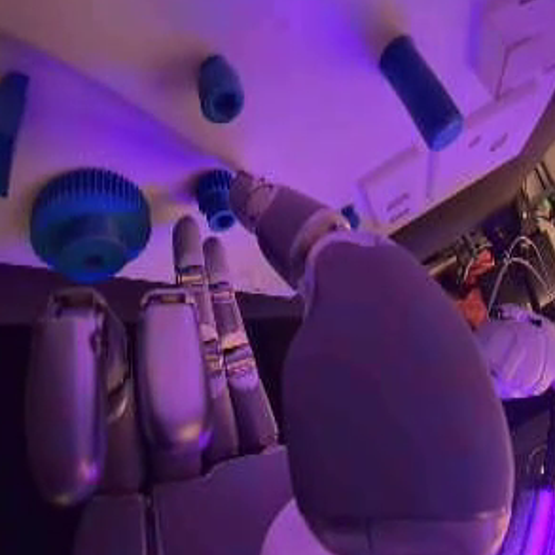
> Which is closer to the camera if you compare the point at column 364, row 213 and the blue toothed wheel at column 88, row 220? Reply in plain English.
The blue toothed wheel at column 88, row 220 is closer.
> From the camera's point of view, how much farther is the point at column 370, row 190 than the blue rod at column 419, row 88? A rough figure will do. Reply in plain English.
11 cm more distance.
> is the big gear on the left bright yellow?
no, it's blue
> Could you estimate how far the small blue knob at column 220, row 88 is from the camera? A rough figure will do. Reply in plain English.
Its depth is about 7 cm.
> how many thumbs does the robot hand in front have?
just one
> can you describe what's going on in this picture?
a robot hand is reaching toward a pale tabletop under purple light, with its thumb and fingers near a little toothed part. other blue parts, including a larger gear and some rod-like pieces, are spread around on the surface. off to the right there's a cluttered background with another pale robotic-looking hand and some cables.
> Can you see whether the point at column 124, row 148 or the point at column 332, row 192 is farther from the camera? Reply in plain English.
I think the point at column 332, row 192.
